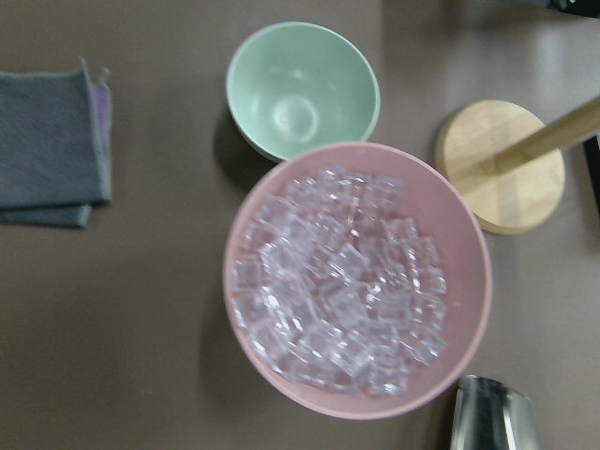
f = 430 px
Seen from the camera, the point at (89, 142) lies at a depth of thirty-eight centimetres.
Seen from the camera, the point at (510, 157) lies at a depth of forty-four centimetres.
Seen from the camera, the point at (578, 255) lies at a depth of forty-five centimetres.
